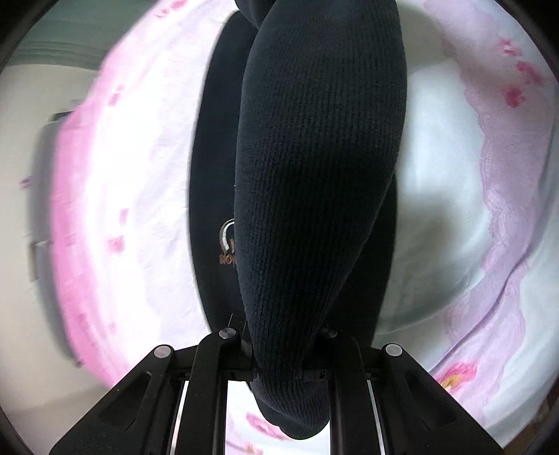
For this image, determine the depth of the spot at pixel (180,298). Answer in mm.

Approx. 277 millimeters.

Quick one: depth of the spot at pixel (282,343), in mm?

Approx. 71 millimeters.

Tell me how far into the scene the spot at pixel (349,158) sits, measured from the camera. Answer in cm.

Approx. 6 centimeters.

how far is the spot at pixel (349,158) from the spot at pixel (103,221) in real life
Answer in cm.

Approx. 56 centimeters.

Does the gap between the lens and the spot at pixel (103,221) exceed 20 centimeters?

Yes.

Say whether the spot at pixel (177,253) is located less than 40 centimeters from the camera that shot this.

Yes.

